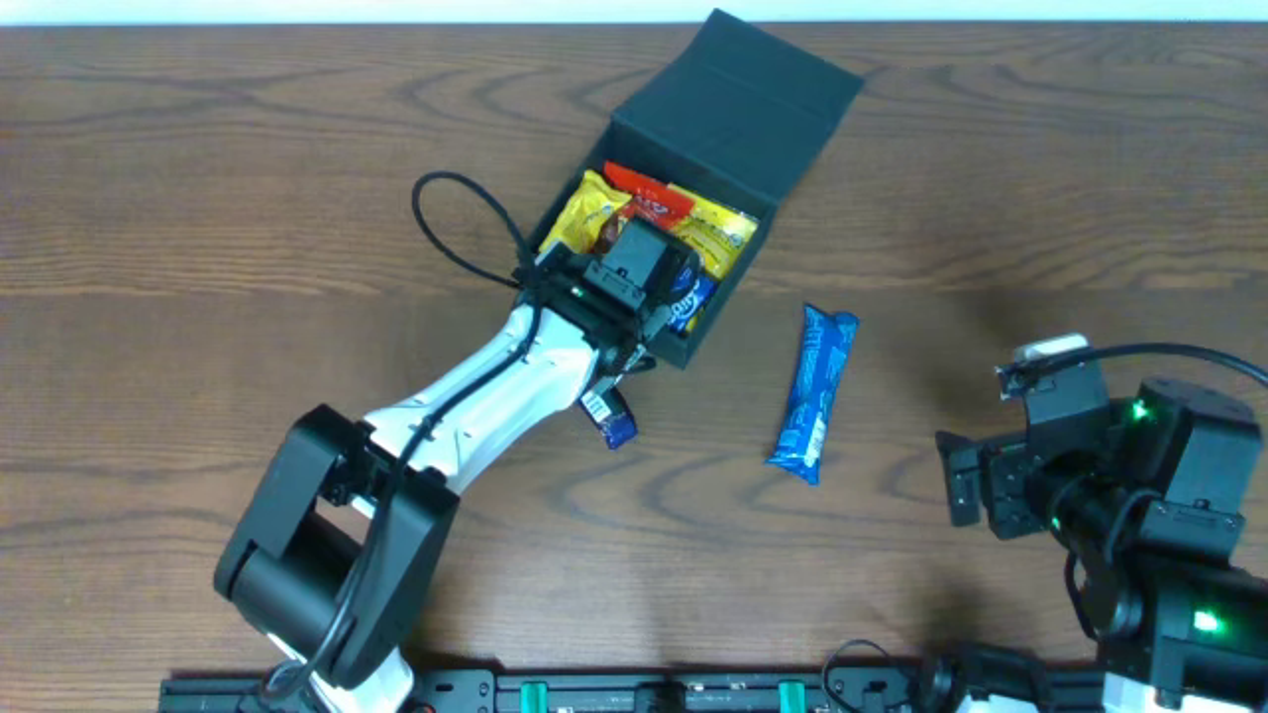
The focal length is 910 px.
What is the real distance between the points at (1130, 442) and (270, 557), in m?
0.474
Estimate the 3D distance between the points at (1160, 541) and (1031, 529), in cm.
13.6
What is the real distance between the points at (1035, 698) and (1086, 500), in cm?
20.4
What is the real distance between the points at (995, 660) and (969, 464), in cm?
18.4
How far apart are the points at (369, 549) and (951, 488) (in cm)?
39.6
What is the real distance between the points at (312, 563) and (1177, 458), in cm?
45.8
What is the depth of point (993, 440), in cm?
61.9
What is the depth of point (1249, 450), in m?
0.466
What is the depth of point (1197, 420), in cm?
46.8
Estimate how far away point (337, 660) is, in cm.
45.7
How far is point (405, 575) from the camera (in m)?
0.449
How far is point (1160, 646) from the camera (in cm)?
43.7
